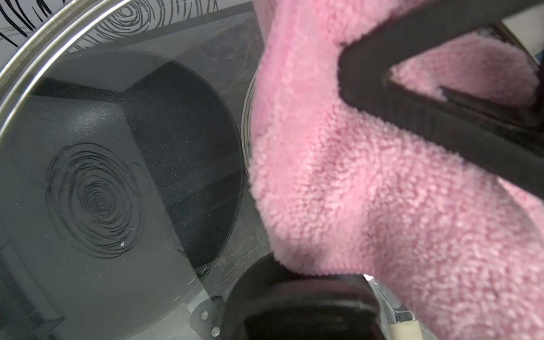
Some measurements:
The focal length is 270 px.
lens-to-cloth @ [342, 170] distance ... 78 mm
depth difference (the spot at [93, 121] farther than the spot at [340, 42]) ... 322 mm
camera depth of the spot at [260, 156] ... 72 mm
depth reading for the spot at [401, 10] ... 68 mm
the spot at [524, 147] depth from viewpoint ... 58 mm
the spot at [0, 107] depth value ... 164 mm
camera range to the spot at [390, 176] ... 75 mm
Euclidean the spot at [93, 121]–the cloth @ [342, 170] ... 409 mm
